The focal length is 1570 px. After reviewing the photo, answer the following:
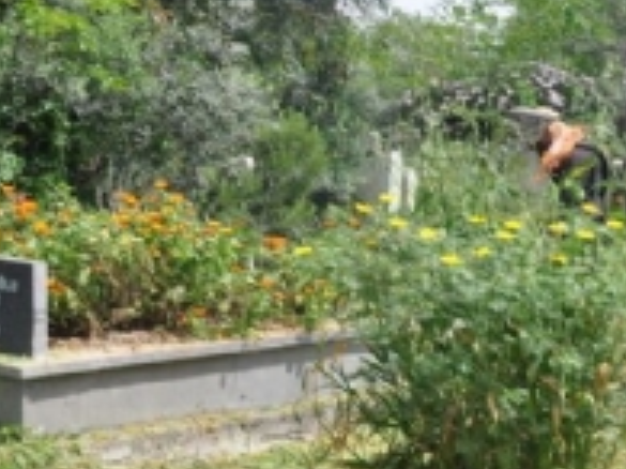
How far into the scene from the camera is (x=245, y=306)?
746 cm

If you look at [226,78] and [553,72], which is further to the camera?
[553,72]

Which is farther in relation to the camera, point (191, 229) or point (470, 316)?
point (191, 229)

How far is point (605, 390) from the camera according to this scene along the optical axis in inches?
198

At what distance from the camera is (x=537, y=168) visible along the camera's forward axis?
1106 cm

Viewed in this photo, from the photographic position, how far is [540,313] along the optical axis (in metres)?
4.91

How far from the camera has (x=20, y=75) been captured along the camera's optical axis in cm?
1082

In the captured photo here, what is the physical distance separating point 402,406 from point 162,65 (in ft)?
21.9

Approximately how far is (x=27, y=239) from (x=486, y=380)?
10.6 ft

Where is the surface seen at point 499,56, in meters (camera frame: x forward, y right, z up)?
(21.86, 2.56, 2.46)

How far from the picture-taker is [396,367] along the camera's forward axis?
5.27 meters

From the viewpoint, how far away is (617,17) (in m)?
21.3

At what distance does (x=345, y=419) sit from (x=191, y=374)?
1.63m

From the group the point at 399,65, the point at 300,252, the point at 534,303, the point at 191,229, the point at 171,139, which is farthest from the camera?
the point at 399,65

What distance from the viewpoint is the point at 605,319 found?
4969 millimetres

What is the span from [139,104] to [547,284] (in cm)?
659

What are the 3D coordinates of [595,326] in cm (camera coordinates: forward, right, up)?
(498, 88, -29)

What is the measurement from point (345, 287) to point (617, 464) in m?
1.73

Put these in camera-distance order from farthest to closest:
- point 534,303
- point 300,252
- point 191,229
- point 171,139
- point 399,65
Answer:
point 399,65 → point 171,139 → point 191,229 → point 300,252 → point 534,303

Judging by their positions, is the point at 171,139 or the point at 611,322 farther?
the point at 171,139

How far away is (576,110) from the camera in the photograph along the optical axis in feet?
63.6

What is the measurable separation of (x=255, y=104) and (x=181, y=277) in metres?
4.27

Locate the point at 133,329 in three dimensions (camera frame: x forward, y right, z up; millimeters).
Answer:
(7383, -849, -447)
